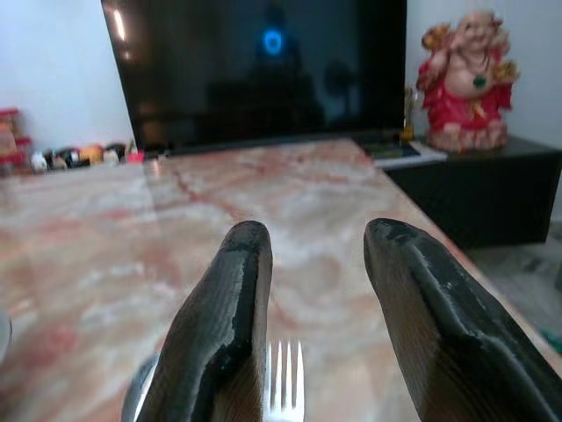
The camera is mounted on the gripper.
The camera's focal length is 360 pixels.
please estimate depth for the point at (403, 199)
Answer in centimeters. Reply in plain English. In this image, the depth of the point at (403, 199) is roughly 45 centimeters.
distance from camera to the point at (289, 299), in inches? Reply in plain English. Relative to the camera, the point at (289, 299) sits at a depth of 11 inches.
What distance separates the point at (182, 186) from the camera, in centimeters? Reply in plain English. The estimated depth of the point at (182, 186) from the camera is 61 centimeters.
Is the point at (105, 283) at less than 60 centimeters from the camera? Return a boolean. True
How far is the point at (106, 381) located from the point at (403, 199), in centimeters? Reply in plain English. The straight-line distance between the point at (106, 381) and the point at (403, 199) is 37 centimeters.
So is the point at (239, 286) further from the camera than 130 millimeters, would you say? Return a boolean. False
